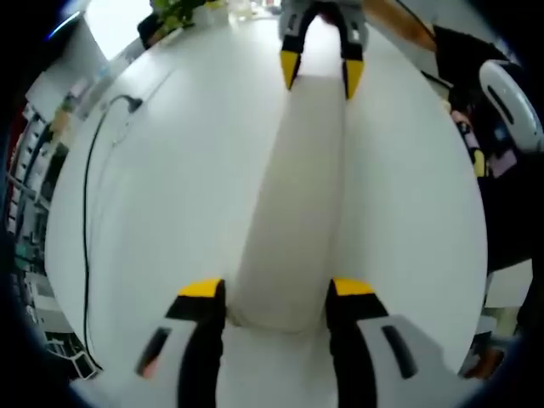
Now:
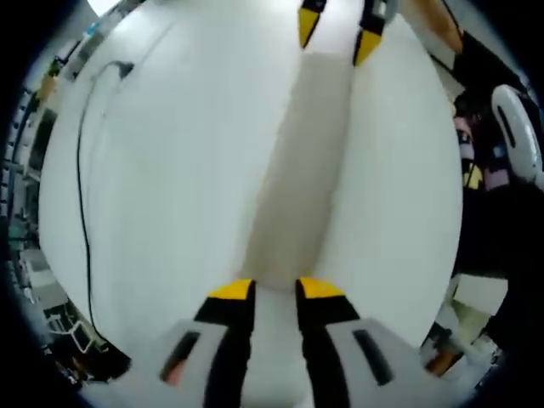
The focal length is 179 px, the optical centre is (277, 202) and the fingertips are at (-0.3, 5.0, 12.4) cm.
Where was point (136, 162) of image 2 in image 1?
[141, 186]
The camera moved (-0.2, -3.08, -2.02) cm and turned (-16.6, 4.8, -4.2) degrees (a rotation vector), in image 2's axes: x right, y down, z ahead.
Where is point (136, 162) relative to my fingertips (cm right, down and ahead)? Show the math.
Match in image 1: (141, 186)
Lens distortion: noticeable, but triangulation still works here
With the camera's turn undone = (141, 186) rotated by (16.6, -4.8, 4.2) degrees = (106, 115)
Parallax in y = 115 − 162 = -47 px
Pixels from centre = 115 − 202 = -87 px
Depth = (focal length × move down − pixels from centre × move ahead) ÷ parallax = (179 × (-3.08) − (-87) × (-2.02)) ÷ (-47) = (-551.32 − 175.74) ÷ (-47) = -727.06 ÷ (-47) = 15.5 cm
Right of the camera ≈ -16.2 cm
Down from the camera ≈ -4.6 cm
Offset = (right, down, depth) − fingertips = (-16.2, -4.6, 15.5) − (-0.3, 5.0, 12.4) = (-15.9, -9.6, 3.1) cm
Between the fingers? no
